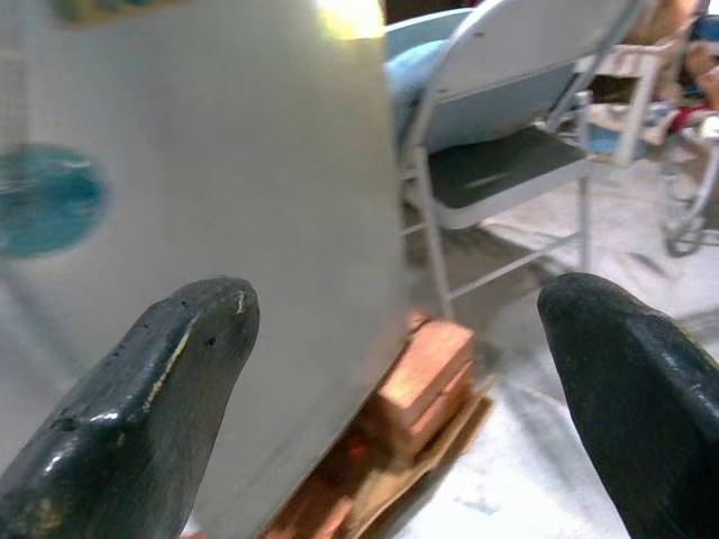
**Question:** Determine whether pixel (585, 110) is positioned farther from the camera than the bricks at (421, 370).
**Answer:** yes

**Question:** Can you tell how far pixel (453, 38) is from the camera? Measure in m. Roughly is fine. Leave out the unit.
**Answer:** 0.61

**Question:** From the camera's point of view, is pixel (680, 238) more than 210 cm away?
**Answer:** no

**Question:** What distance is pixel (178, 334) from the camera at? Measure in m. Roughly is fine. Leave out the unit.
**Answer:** 0.07

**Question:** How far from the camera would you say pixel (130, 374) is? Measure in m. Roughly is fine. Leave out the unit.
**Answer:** 0.06

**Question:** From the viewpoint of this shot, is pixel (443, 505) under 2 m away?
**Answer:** yes

